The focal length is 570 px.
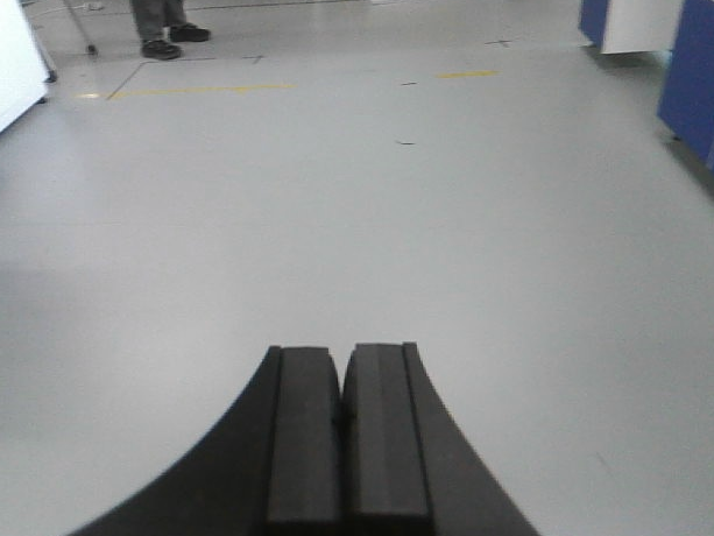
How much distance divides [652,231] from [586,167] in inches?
15.07

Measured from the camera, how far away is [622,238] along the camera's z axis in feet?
5.31

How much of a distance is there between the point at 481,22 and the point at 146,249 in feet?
8.24

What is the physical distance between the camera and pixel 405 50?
302.5cm

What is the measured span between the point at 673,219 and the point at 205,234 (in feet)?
4.50

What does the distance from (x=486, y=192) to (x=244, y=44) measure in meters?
2.10

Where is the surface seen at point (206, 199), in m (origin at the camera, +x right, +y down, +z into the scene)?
(-0.511, -0.232, 1.934)

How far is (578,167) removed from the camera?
1.94 metres

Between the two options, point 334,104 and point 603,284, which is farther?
point 334,104

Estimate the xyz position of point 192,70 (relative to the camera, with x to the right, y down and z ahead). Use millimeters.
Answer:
(-874, -1052, 3001)

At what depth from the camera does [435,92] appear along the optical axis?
253.6cm

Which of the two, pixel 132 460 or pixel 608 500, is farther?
pixel 132 460

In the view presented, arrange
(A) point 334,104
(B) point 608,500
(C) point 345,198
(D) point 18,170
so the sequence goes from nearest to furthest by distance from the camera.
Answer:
(B) point 608,500
(C) point 345,198
(D) point 18,170
(A) point 334,104

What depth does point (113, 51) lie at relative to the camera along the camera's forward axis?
132.28 inches

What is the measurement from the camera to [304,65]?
2.95 m

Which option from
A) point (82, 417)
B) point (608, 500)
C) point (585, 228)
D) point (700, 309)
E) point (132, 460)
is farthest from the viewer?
point (585, 228)

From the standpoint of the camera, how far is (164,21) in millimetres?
3290

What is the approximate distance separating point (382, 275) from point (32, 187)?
1409mm

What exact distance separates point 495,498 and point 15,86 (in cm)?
303.2

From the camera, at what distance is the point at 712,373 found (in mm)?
1236

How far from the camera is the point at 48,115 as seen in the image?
263.7 cm

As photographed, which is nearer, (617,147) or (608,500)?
(608,500)

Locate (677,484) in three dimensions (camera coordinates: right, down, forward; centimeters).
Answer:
(56.2, 37.9, 105.2)
